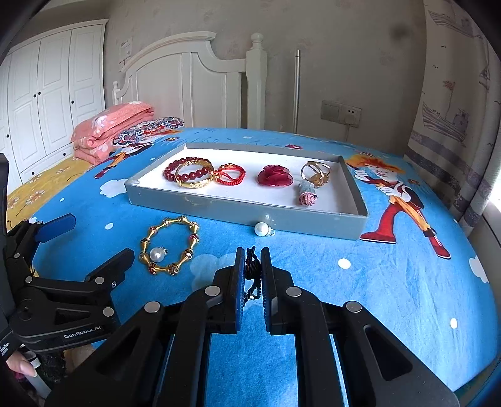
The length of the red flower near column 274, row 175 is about 4.6 cm.
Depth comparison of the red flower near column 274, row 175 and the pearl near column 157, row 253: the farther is the red flower.
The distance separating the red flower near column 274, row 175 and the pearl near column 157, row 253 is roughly 16.9 cm.
